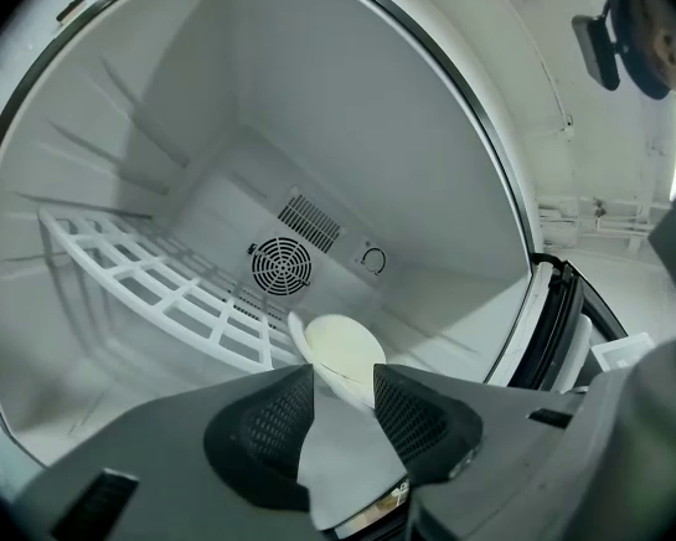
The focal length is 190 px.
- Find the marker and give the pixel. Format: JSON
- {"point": null}
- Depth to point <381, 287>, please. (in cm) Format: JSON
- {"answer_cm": 33.0}
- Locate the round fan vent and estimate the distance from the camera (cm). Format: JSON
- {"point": [280, 264], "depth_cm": 25.2}
